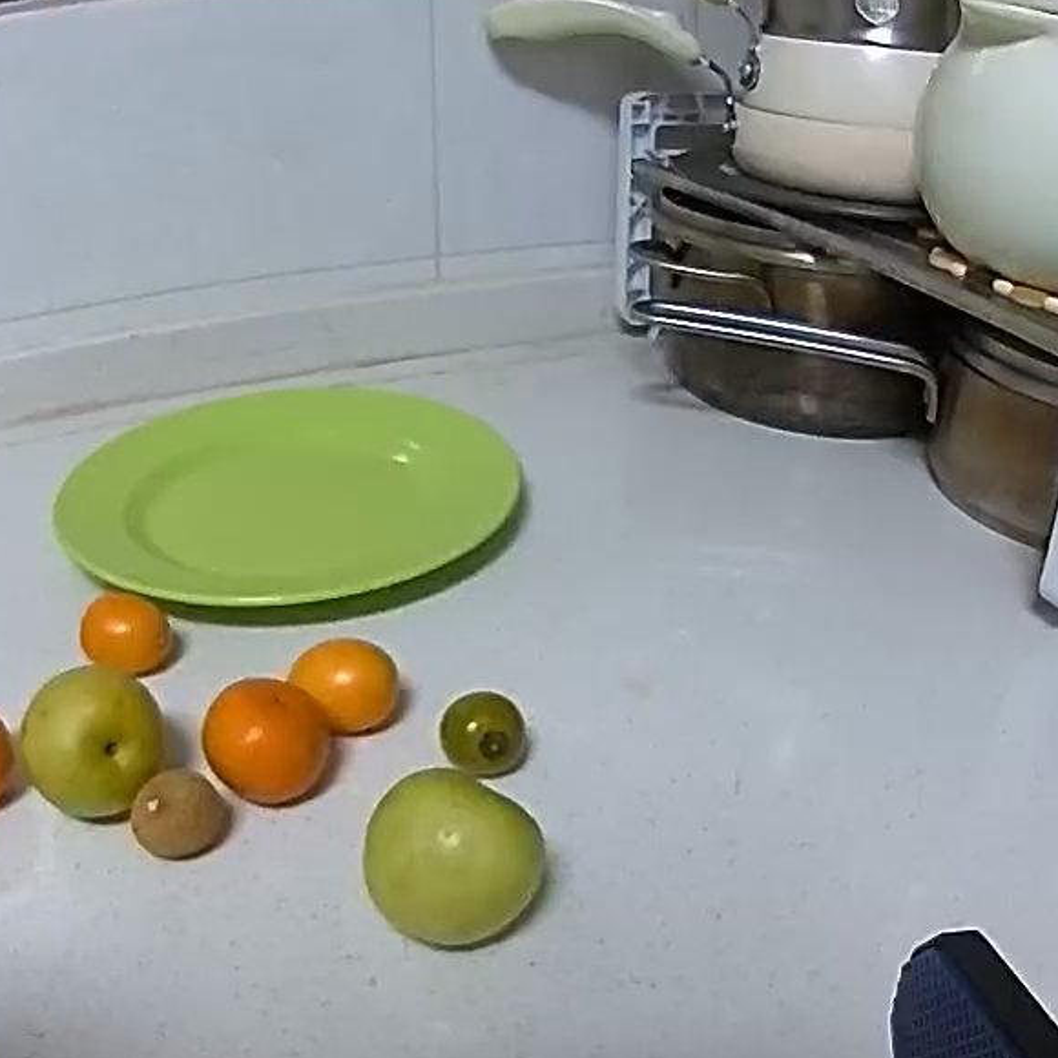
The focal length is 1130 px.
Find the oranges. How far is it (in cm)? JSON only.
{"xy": [267, 741], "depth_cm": 34.5}
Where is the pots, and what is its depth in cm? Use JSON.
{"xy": [801, 343], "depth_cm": 54.0}
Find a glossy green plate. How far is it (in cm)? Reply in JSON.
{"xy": [290, 498], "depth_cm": 54.0}
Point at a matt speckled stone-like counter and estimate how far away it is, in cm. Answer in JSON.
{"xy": [783, 900], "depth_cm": 31.8}
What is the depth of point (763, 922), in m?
0.311
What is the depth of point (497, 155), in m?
0.678
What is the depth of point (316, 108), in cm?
62.8
